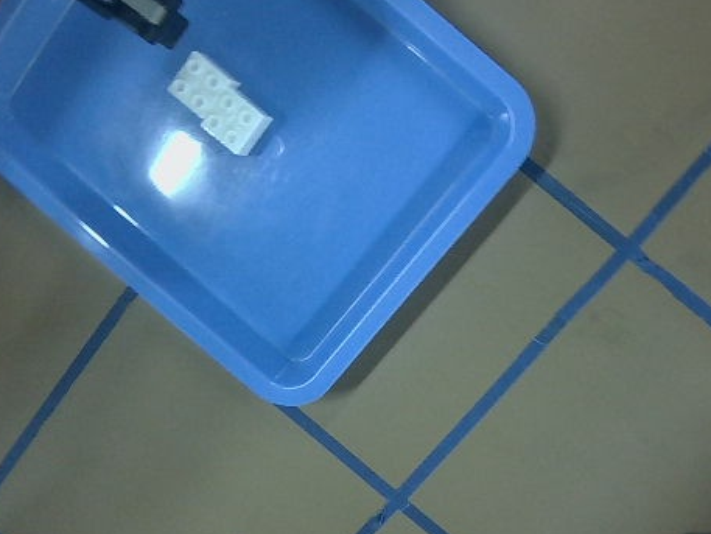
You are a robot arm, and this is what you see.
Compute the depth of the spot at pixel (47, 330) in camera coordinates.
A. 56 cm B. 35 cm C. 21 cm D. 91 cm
A
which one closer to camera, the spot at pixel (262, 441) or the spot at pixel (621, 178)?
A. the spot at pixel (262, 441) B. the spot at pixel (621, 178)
B
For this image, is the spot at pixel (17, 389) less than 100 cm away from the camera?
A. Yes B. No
A
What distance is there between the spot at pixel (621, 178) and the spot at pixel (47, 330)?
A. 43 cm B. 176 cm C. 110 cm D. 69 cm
A
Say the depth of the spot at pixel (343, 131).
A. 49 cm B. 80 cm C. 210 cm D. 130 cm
A
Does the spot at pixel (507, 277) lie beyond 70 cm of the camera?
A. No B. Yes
A
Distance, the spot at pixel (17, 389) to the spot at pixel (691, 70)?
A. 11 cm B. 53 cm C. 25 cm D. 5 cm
B
